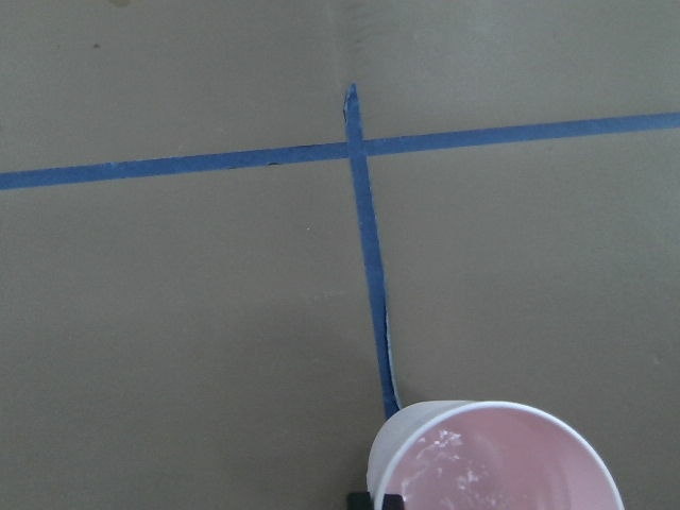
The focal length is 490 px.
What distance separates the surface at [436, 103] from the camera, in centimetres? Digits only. 29.4
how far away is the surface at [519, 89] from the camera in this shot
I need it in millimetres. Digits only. 299
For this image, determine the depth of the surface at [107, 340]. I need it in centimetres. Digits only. 25.2
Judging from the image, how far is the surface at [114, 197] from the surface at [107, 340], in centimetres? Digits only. 7.8
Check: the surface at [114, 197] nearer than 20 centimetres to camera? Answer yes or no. no
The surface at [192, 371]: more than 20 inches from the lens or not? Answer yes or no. no
